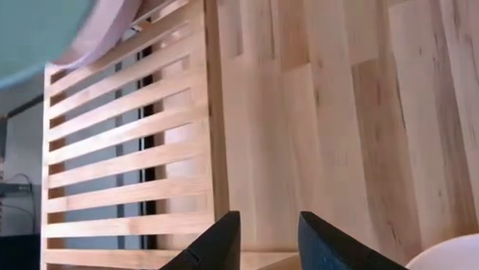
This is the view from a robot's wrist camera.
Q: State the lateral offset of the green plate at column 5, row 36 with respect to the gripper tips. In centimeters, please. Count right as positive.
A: -21.5
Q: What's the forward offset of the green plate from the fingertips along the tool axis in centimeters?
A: 18.4
